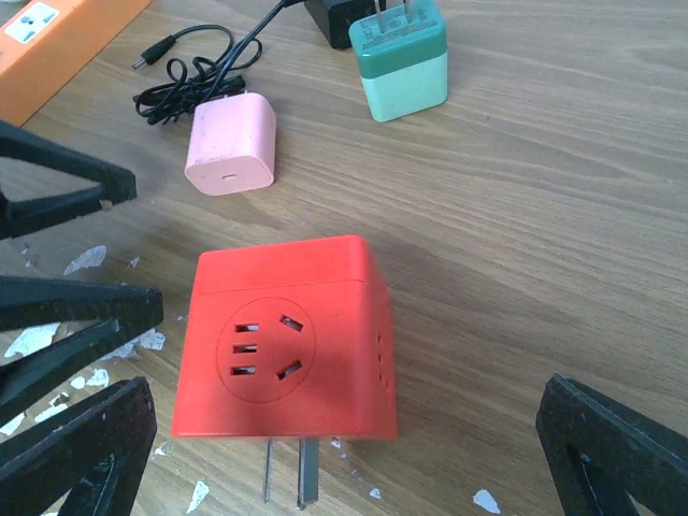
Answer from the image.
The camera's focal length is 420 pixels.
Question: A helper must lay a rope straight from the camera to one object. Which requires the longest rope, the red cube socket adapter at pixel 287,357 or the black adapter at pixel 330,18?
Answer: the black adapter

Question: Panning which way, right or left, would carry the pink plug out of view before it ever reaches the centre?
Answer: right

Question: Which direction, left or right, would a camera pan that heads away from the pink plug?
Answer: right

